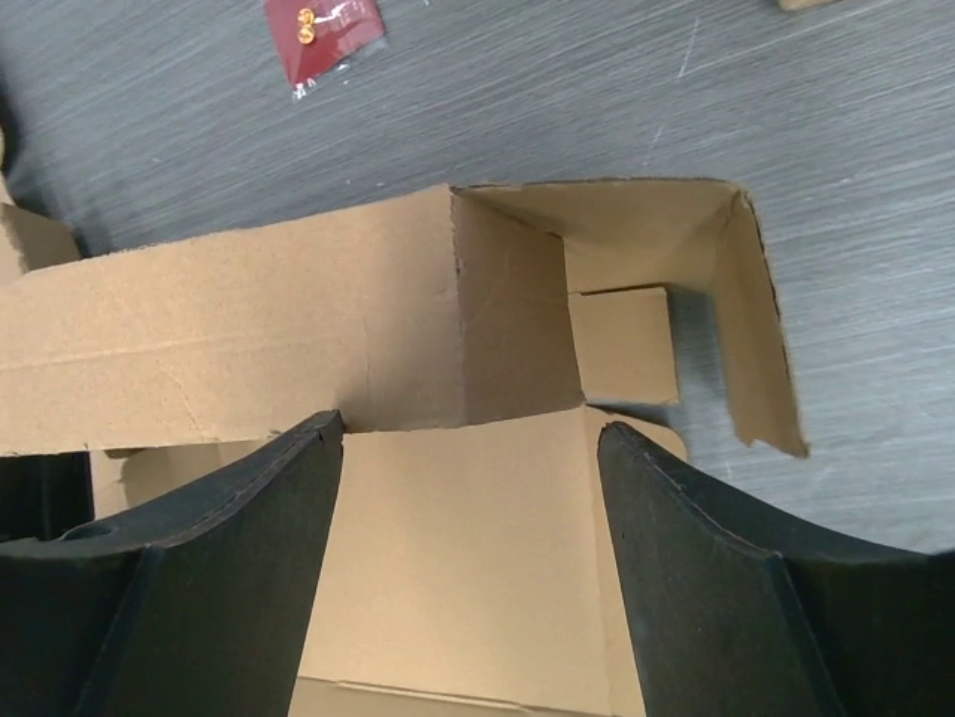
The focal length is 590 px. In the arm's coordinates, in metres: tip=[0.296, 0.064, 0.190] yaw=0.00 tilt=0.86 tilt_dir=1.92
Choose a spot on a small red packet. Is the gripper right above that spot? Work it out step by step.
Small red packet: pixel (317, 33)
Going straight down, the gripper lands at: (468, 428)
Offset right in the image ≈ -0.165 m
Offset up in the image ≈ 0.193 m
Image right, in the arm's axes = (cos(yaw), sin(yaw)) = (cos(0.00), sin(0.00)) = (1.000, 0.000)
Image up, in the arm's axes = (-sin(yaw), cos(yaw)) = (0.000, 1.000)
Move = offset right × image right + offset up × image up = -0.165 × (1.000, 0.000) + 0.193 × (0.000, 1.000) = (-0.165, 0.193) m
New position = tip + move = (0.296, 0.064) + (-0.165, 0.193) = (0.131, 0.257) m
Distance to move = √((-0.165)² + 0.193²) = 0.254 m
Lined up (within 0.02 m)? 0.254 ≥ 0.02, so no
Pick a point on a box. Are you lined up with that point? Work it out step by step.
Box: pixel (463, 314)
Going straight down, the gripper lands at: (468, 428)
Offset right in the image ≈ -0.001 m
Offset up in the image ≈ 0.029 m
Image right, in the arm's axes = (cos(yaw), sin(yaw)) = (cos(0.00), sin(0.00)) = (1.000, 0.000)
Image up, in the arm's axes = (-sin(yaw), cos(yaw)) = (0.000, 1.000)
Move = offset right × image right + offset up × image up = -0.001 × (1.000, 0.000) + 0.029 × (0.000, 1.000) = (-0.001, 0.029) m
New position = tip + move = (0.296, 0.064) + (-0.001, 0.029) = (0.295, 0.093) m
Distance to move = √((-0.001)² + 0.029²) = 0.029 m
Lined up (within 0.02 m)? 0.029 ≥ 0.02, so no
